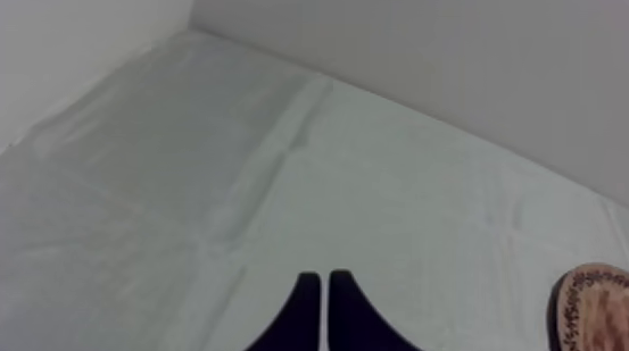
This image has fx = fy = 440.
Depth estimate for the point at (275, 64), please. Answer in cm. 64.7 centimeters.
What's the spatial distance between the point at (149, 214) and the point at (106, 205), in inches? 1.6 inches.
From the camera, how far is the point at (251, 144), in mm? 480 millimeters.
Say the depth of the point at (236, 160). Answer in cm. 45.2 centimeters.
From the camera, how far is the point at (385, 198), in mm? 475 millimeters.
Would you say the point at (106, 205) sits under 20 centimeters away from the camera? No.
